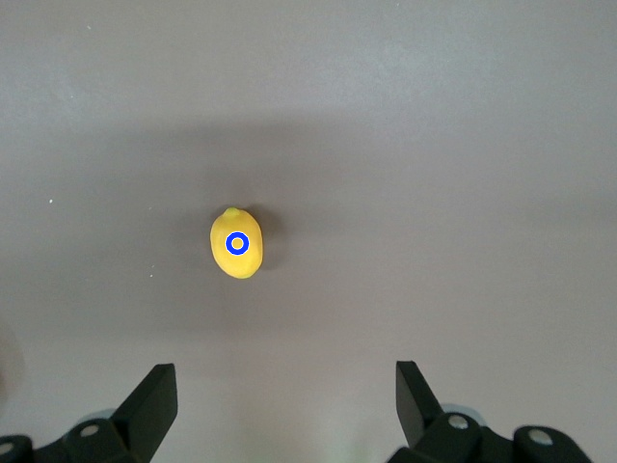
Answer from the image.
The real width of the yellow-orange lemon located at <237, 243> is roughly 6.4 cm.
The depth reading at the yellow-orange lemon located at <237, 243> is 43.8 cm.
